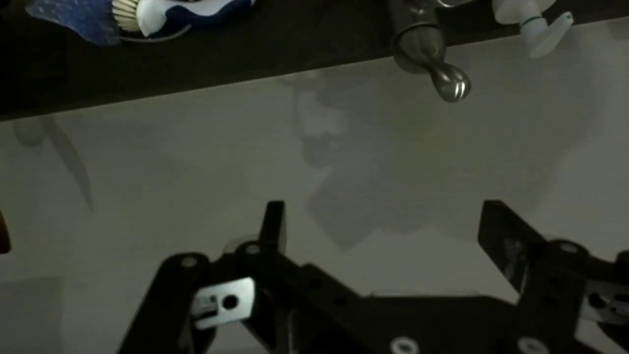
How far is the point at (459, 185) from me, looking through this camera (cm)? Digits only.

42.4

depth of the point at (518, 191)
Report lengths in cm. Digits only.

41.7

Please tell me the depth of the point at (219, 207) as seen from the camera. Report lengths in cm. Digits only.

44.9

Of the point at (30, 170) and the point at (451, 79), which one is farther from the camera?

point at (30, 170)

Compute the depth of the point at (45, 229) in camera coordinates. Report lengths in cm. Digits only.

47.0

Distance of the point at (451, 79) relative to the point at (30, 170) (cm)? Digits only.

53.1

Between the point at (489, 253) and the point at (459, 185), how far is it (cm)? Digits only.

28.9

